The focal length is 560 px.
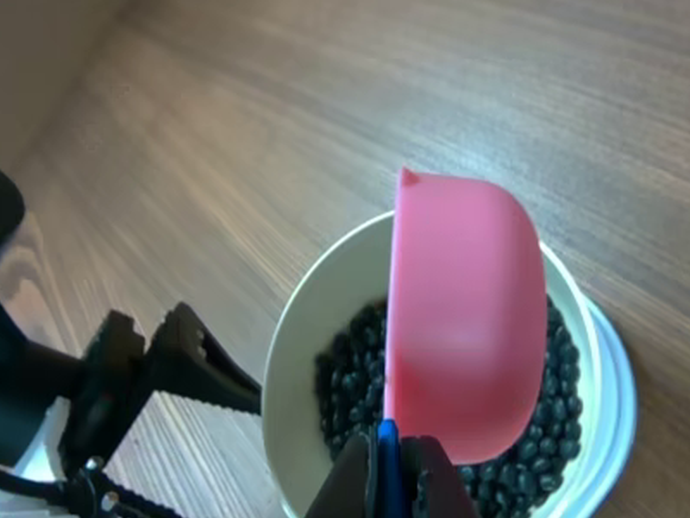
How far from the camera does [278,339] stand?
293 millimetres

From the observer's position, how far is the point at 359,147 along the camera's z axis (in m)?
0.454

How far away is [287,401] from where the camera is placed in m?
0.289

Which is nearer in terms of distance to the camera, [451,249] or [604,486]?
[451,249]

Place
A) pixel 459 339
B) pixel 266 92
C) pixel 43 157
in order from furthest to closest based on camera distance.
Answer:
pixel 43 157
pixel 266 92
pixel 459 339

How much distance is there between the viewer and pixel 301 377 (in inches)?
11.67

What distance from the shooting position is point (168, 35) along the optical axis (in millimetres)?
713

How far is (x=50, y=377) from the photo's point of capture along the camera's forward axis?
269mm

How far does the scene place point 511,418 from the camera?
0.402 ft

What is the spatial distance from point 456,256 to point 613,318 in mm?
215

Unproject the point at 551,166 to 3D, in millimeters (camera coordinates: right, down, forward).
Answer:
(133, -59, 348)

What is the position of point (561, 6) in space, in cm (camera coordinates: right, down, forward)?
(15.4, -18.0, 38.2)

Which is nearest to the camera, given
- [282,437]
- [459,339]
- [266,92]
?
[459,339]

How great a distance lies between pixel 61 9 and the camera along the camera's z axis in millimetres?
776

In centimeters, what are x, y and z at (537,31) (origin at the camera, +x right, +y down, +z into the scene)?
(13.8, -16.2, 38.7)

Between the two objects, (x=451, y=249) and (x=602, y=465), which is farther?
(x=602, y=465)

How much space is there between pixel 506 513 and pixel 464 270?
0.173 metres

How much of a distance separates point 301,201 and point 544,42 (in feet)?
0.737

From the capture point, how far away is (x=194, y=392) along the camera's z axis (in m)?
0.276

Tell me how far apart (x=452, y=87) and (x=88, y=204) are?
471 millimetres

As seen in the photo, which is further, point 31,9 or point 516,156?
point 31,9

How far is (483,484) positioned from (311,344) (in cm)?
11.1

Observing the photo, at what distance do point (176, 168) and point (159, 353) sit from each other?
37.1 cm
